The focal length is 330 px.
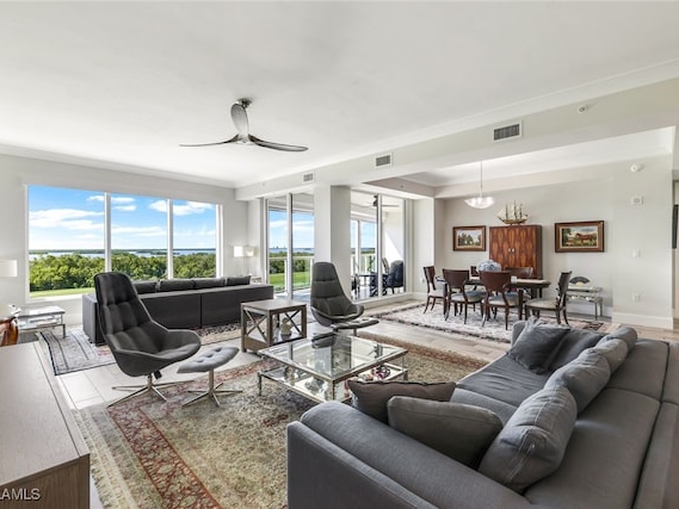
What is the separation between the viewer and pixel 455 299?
18.6ft

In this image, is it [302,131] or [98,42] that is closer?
[98,42]

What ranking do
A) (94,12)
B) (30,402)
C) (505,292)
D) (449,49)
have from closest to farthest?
(30,402) < (94,12) < (449,49) < (505,292)

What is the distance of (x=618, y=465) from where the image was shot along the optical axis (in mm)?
1026

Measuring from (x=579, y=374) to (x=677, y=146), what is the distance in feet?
13.8

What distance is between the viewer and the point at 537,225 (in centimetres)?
680

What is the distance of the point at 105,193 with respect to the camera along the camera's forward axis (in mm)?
6216

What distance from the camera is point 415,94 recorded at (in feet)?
10.9

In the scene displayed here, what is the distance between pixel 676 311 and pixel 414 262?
474 centimetres

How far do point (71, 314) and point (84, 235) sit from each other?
1418 millimetres

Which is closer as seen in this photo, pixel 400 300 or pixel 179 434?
pixel 179 434

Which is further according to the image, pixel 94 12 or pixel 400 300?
pixel 400 300

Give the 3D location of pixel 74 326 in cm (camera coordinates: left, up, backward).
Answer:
(441, -119, -554)

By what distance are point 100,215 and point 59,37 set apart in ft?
15.0

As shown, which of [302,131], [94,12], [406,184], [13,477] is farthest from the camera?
[406,184]

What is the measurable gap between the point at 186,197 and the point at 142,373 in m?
5.47

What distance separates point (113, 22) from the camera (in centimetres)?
227

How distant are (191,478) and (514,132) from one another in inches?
162

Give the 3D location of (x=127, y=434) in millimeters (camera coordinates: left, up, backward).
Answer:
(1455, -1235, -2278)

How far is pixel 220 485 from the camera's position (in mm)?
1799

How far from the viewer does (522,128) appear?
139 inches

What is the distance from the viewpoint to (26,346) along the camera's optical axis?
2284 mm

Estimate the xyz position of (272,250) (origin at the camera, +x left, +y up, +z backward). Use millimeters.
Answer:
(1614, 87, -8035)
